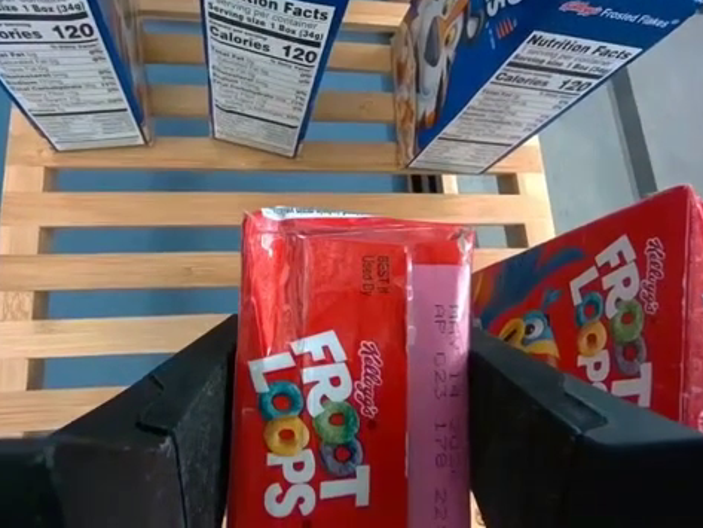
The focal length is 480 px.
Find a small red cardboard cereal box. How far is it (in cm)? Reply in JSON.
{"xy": [350, 448], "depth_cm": 8.3}
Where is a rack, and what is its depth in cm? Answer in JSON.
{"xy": [27, 409], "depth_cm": 19.2}
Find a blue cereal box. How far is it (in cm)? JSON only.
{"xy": [52, 39], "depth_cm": 14.0}
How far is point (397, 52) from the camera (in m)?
0.25
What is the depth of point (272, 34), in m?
0.14
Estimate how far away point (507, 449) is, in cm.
7.4
